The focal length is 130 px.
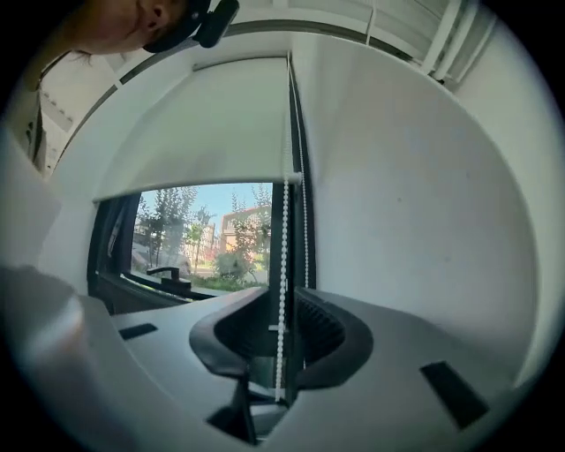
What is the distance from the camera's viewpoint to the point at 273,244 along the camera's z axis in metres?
0.266

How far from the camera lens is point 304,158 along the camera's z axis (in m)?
0.276

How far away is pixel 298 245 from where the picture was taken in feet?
0.749

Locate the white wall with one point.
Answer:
(415,204)

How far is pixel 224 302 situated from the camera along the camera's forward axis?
0.073m

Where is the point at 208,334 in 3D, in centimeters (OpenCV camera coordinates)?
(-3.2, 4.8, 4.4)

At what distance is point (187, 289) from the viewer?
1.032 ft

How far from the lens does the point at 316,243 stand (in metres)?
0.221

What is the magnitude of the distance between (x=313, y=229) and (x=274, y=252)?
90 mm

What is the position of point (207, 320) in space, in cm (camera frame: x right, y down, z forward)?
(-3.7, 4.7, 5.2)

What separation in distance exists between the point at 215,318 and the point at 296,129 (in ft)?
1.311

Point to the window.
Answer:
(199, 239)

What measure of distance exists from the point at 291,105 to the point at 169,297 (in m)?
0.642

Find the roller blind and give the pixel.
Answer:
(204, 133)

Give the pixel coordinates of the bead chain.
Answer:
(284,247)

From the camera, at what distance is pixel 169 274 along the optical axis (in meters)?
0.327

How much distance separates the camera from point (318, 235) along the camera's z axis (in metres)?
0.217
